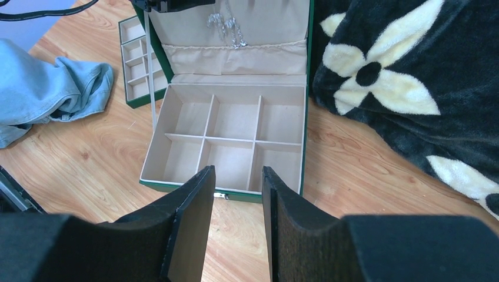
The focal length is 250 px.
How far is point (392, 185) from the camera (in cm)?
35.9
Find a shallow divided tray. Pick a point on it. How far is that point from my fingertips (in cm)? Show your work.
Where the fingertips would meet: at (237, 172), depth ≈ 14.9 cm
Shallow divided tray: at (231, 126), depth ≈ 42.9 cm
Forward = object depth − fingertip depth = 42.9 − 14.9 = 28.0 cm
Right of the fingertips ≈ -2.0 cm
Down from the fingertips ≈ -4.1 cm
Total distance = √(forward² + right² + down²) = √(28.0² + (-2.0)² + (-4.1)²) = 28.4 cm
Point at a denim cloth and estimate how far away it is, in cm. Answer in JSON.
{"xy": [57, 92], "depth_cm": 44.7}
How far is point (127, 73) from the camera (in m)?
0.508
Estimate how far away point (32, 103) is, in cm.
44.3
